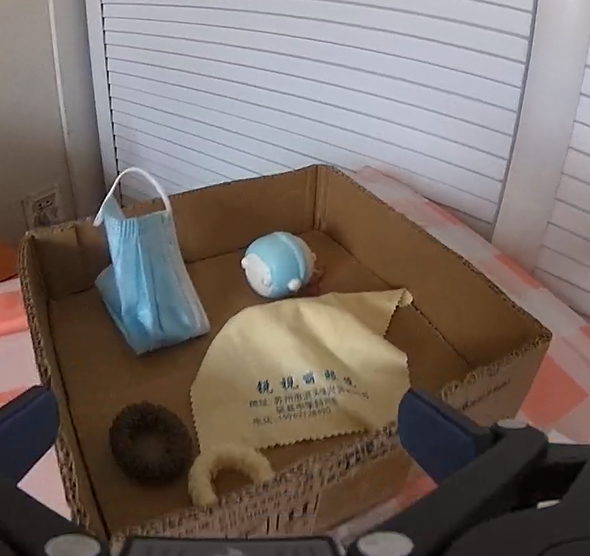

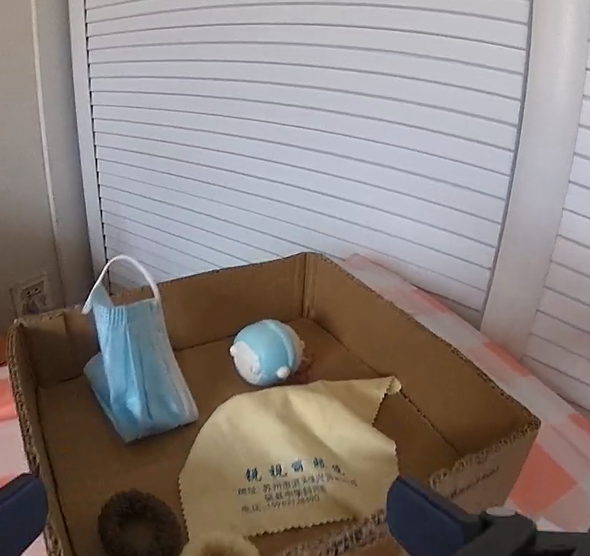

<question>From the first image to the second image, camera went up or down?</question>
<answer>Up</answer>
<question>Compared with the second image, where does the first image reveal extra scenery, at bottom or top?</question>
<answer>Bottom</answer>
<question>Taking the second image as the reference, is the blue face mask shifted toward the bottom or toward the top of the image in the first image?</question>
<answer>Toward the top</answer>
